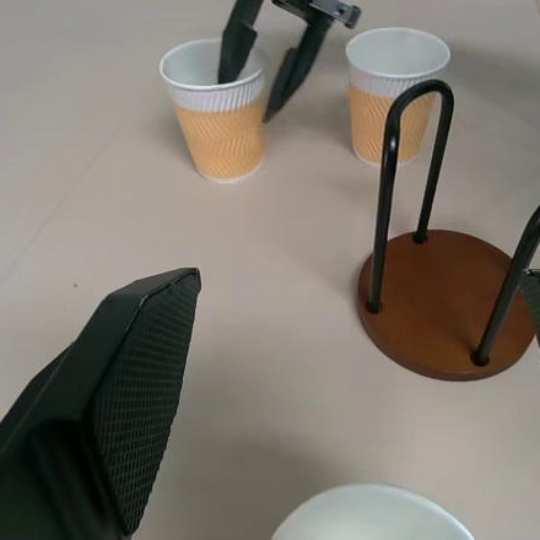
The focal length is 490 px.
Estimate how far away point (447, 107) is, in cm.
23.2
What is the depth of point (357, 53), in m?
0.35
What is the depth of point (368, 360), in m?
0.27
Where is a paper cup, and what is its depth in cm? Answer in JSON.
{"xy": [220, 115], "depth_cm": 32.5}
